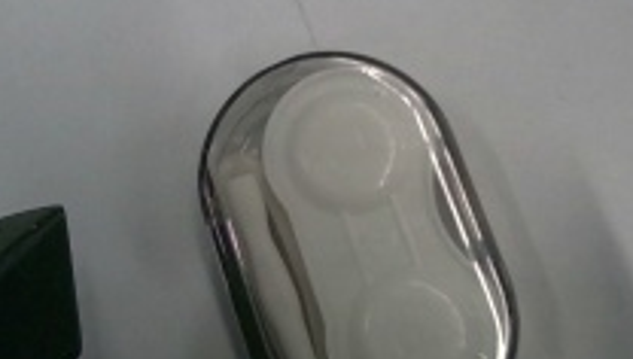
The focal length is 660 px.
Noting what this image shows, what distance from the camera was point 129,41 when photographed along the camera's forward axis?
0.127 meters

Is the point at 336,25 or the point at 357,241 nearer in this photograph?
the point at 357,241

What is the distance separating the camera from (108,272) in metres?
0.119

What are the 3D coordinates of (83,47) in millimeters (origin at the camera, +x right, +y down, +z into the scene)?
(-44, -25, 127)

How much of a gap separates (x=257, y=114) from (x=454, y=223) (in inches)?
1.38

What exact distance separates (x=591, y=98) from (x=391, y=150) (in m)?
0.045

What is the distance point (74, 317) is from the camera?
3.62 inches

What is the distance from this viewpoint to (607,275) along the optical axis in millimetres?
114

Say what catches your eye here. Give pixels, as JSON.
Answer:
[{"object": "small oval clear-lidded case", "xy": [357, 254]}]

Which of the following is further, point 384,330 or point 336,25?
point 336,25

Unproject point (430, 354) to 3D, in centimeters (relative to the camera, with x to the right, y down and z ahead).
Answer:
(1.7, 2.6, 9.6)

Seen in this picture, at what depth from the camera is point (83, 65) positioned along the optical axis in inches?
4.97

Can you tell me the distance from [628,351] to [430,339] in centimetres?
4.1

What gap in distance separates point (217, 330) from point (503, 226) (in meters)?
0.054

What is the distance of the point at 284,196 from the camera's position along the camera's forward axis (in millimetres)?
102

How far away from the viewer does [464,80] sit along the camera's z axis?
12.3cm

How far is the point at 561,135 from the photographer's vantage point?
0.120 m
